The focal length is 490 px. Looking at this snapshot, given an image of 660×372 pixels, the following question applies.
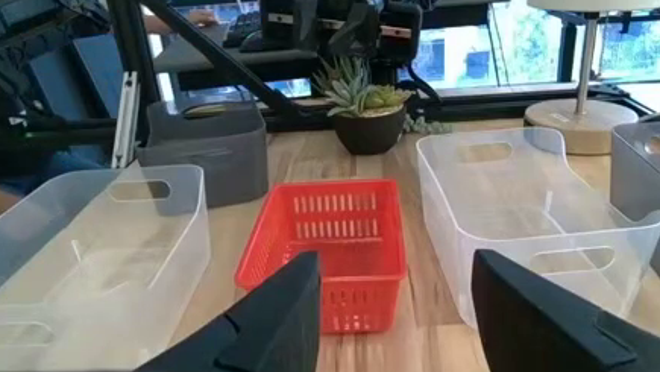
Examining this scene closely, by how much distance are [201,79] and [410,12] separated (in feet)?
1.78

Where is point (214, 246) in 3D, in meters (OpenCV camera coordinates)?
(-0.110, 0.058, 0.481)

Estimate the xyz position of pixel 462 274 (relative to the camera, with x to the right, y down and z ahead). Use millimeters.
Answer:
(89, 59, 329)

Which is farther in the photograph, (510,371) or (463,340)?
(463,340)

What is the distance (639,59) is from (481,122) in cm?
325.6

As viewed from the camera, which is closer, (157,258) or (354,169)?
(157,258)

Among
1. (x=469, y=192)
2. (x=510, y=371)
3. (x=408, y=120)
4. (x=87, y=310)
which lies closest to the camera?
(x=510, y=371)

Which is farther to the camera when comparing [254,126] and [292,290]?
[254,126]

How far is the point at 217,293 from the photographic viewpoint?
0.41 metres

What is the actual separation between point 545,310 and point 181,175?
446 millimetres

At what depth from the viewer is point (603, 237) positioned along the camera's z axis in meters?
0.30

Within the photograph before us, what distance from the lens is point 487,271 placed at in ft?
0.31

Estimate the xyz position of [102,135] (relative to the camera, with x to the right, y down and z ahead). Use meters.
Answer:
(-0.347, -0.077, 0.772)

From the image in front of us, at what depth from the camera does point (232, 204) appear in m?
0.56

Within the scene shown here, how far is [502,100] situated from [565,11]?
21.8 centimetres

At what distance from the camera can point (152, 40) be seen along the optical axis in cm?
76.2

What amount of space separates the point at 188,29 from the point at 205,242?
1.284 feet

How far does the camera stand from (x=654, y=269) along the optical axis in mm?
383

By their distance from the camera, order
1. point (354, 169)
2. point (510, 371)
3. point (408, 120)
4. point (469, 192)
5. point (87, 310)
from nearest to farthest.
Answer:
point (510, 371), point (87, 310), point (469, 192), point (354, 169), point (408, 120)

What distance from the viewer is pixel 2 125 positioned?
0.78m

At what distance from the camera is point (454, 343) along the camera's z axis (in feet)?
1.09

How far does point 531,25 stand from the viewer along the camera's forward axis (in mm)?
3193

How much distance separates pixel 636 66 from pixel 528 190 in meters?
3.47
